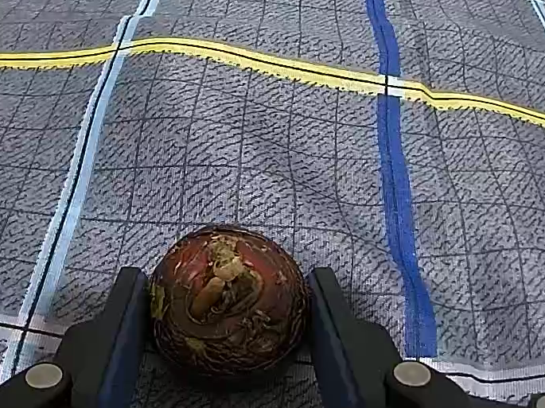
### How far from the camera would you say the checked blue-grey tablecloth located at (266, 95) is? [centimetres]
17.3 centimetres.

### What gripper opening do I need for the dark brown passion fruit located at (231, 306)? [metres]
0.037 metres.

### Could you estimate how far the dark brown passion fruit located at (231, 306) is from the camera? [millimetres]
102 millimetres.

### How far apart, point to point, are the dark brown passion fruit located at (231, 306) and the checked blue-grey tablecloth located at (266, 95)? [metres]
0.090 metres.

